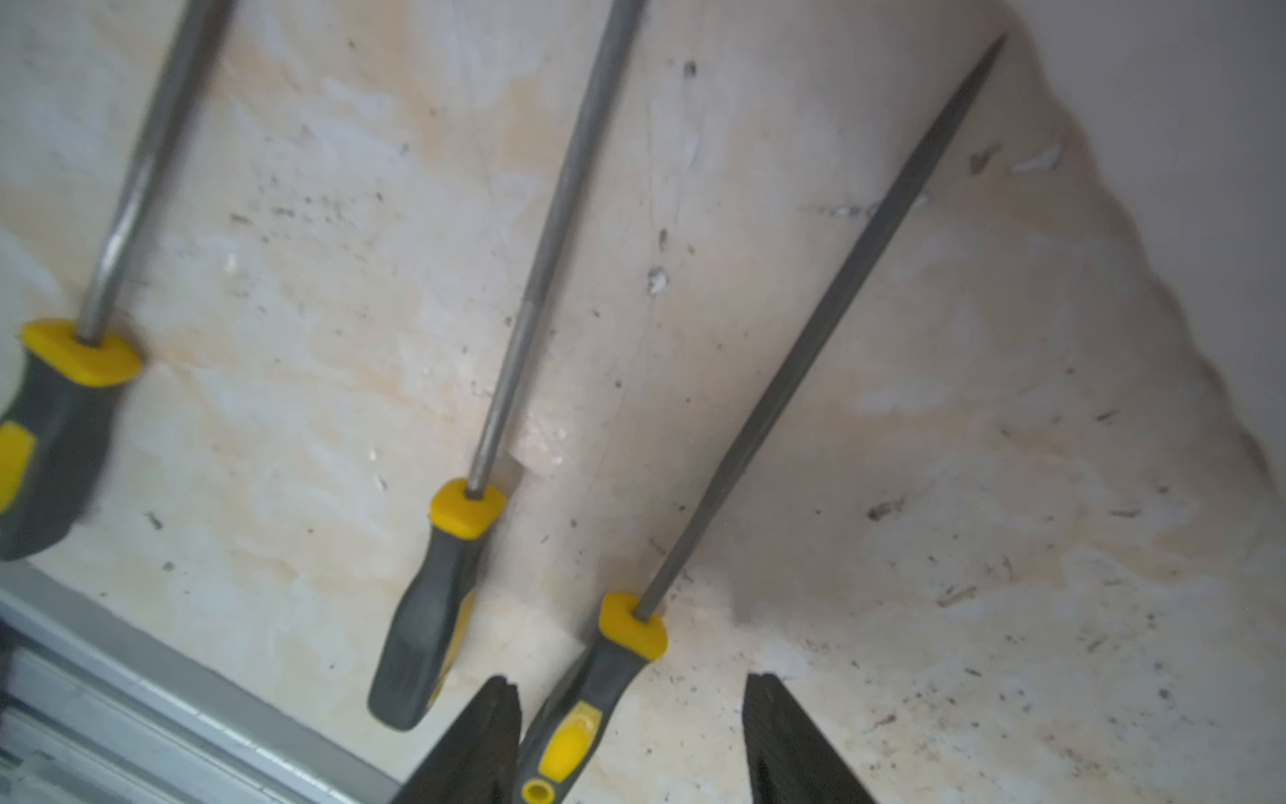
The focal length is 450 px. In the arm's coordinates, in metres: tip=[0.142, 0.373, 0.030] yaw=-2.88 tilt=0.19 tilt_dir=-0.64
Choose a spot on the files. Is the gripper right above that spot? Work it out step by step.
Files: pixel (512, 362)
Going straight down, the gripper lands at: (640, 655)
Error right in the image ≈ -0.027 m
Error up in the image ≈ 0.058 m
Image right, in the arm's axes = (cos(yaw), sin(yaw)) = (cos(-2.88), sin(-2.88)) = (-0.966, -0.259)
Image up, in the arm's axes = (-sin(yaw), cos(yaw)) = (0.259, -0.966)
Move = error right × image right + error up × image up = -0.027 × (-0.966, -0.259) + 0.058 × (0.259, -0.966) = (0.041, -0.049) m
Target = tip + move = (0.142, 0.373) + (0.041, -0.049) = (0.183, 0.324) m
Length of the move = √(0.041² + (-0.049)²) = 0.064 m
Lined up (within 0.02 m)? 0.064 ≥ 0.02, so no
